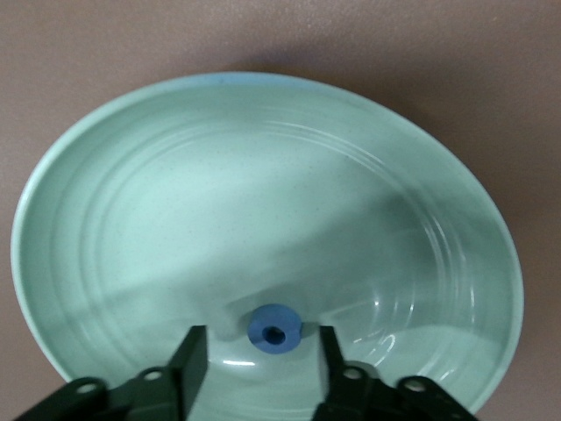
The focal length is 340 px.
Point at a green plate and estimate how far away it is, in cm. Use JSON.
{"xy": [132, 219], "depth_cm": 14.1}
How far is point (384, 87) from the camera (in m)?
0.115
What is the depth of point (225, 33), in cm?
11.2
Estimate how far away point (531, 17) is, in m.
0.103
